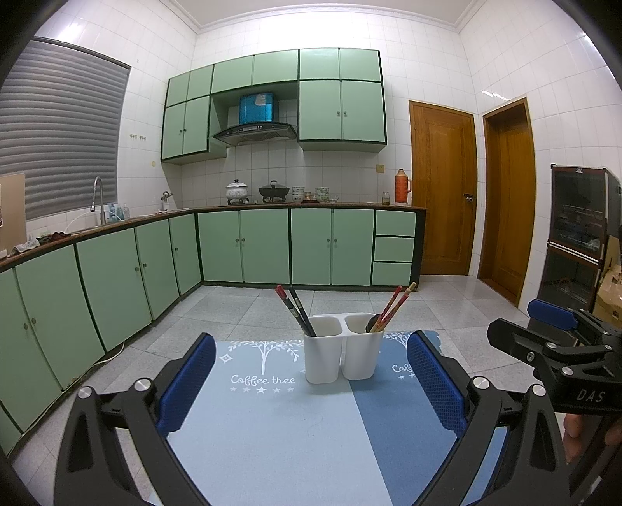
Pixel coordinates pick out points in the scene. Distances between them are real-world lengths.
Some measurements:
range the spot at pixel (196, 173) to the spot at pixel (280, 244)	149 cm
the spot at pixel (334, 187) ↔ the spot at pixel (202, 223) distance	140 cm
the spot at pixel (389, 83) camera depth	200 cm
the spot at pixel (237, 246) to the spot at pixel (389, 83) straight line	244 cm
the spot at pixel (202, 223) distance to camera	212 cm
